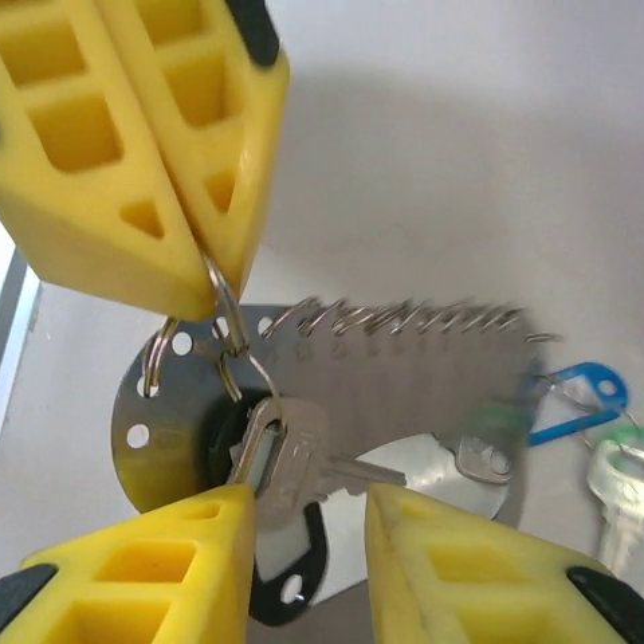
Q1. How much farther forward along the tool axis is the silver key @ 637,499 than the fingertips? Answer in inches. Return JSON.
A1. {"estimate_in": 2}

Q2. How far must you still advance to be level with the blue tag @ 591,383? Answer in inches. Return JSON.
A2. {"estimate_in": 4}

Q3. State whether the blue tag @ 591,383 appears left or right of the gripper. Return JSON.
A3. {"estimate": "right"}

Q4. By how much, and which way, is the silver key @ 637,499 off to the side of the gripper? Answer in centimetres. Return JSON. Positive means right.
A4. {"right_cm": 11}

